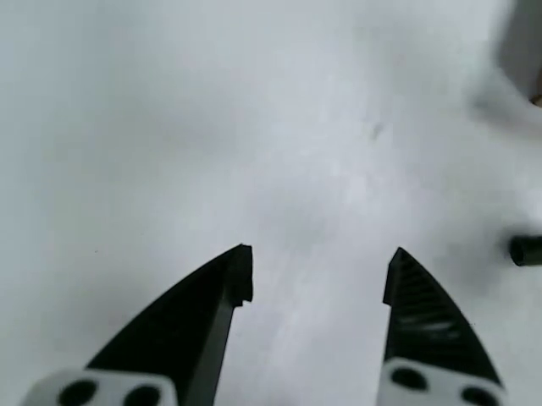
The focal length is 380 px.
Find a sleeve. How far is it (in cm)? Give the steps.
Pixel: (525, 249)
Opposite edges: (525, 235), (525, 266)
Span in the image = 266 - 235 = 31 px
Physical span ≈ 1.9 cm
Depth = focal length * physical span / span in the image = 380 * 1.9 / 31 = 23.3 cm
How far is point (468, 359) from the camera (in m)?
0.081
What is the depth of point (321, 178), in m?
0.254
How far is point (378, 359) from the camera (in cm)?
23.8
